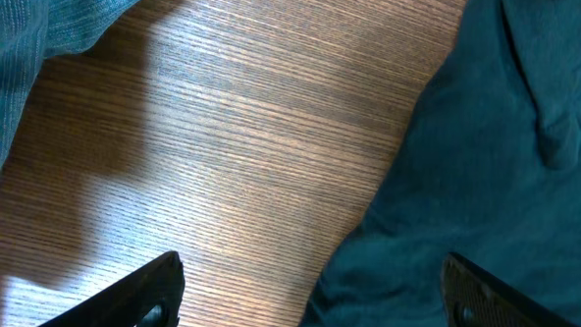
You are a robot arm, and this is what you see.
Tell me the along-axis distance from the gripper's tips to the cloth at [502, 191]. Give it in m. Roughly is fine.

0.07 m

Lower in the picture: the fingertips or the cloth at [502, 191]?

the fingertips

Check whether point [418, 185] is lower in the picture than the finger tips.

no

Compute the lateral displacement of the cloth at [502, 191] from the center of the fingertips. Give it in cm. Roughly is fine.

right: 10 cm

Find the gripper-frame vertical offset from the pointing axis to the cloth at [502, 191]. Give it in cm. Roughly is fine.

down: 2 cm

